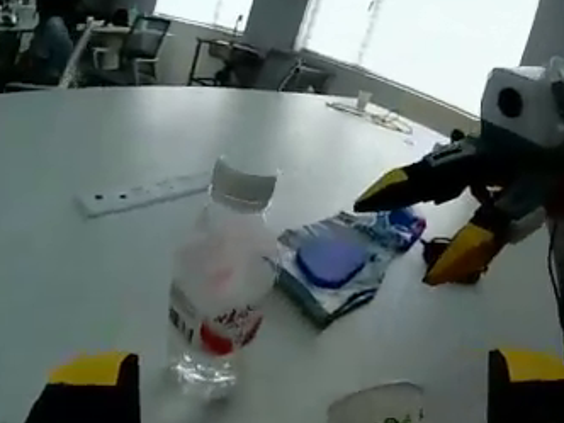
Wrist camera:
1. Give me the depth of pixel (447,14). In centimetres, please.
209.0cm.
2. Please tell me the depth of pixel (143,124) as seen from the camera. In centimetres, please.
69.6cm.
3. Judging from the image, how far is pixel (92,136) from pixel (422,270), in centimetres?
59.4cm.
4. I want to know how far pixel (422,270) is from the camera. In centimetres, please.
48.2cm.
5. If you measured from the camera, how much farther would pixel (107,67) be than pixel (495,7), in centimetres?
103.1cm.
